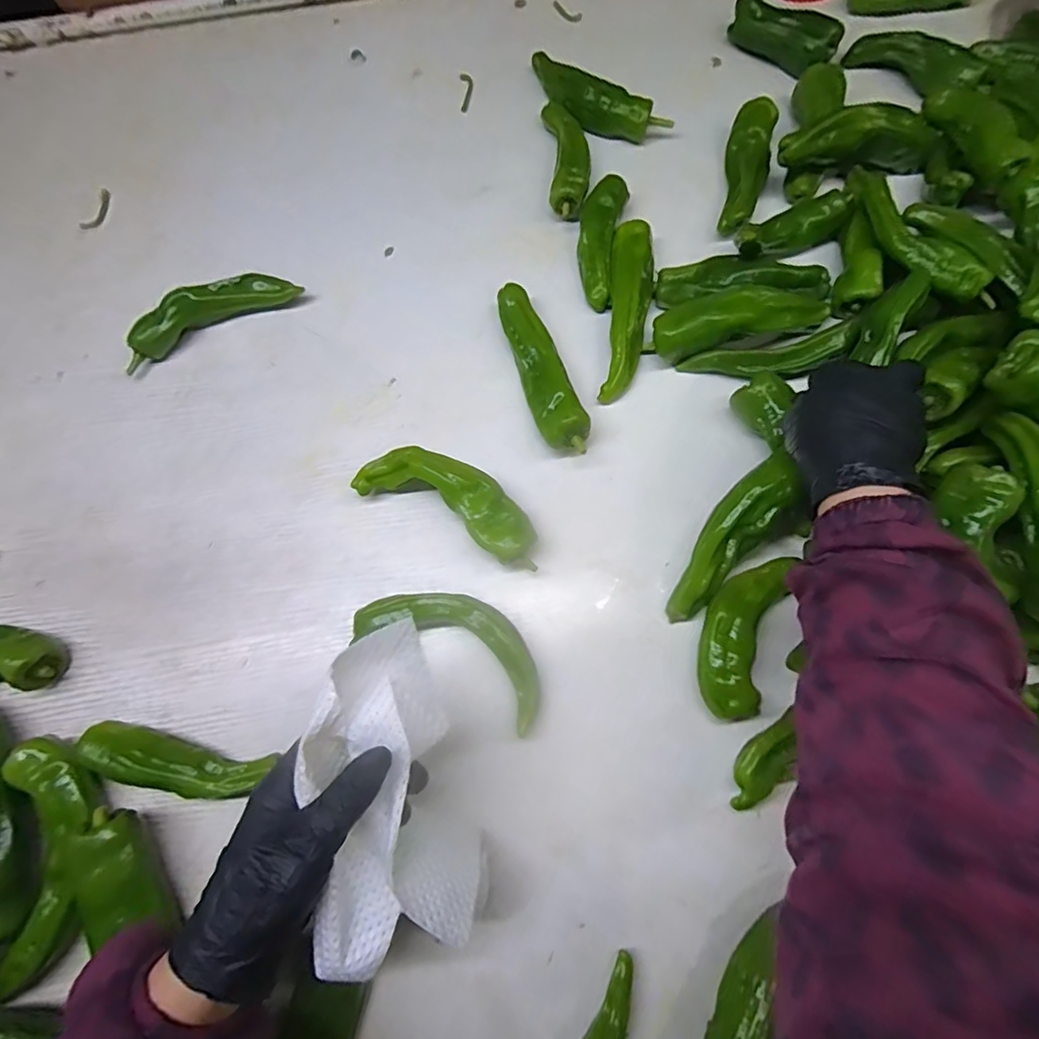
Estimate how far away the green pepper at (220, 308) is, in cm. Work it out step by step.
Endpoints: (126, 368), (304, 289)
Actual span ≈ 17.4 cm
Span in pixels = √((304 − 126)² + (368 − 289)²) = 195 px
Focal length ≈ 530 px
Distance from the camera = focal length × actual span ÷ span in pixels = 530 × 17.4 ÷ 195 = 47.3 cm
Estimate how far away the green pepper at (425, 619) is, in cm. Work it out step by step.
Endpoints: (357, 611), (537, 714)
Actual span ≈ 15.2 cm
Span in pixels = √((537 − 357)² + (714 − 611)²) = 207 px
Distance from the camera = focal length × actual span ÷ span in pixels = 530 × 15.2 ÷ 207 = 38.9 cm
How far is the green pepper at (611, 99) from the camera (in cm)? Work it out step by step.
Endpoints: (531, 65), (672, 127)
Actual span ≈ 15.2 cm
Span in pixels = √((672 − 531)² + (127 − 65)²) = 154 px
Distance from the camera = focal length × actual span ÷ span in pixels = 530 × 15.2 ÷ 154 = 52.3 cm
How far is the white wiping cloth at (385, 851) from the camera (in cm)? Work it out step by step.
Endpoints: (406, 618), (444, 944)
Actual span ≈ 18.3 cm
Span in pixels = √((444 − 406)² + (944 − 618)²) = 328 px
Distance from the camera = focal length × actual span ÷ span in pixels = 530 × 18.3 ÷ 328 = 29.6 cm
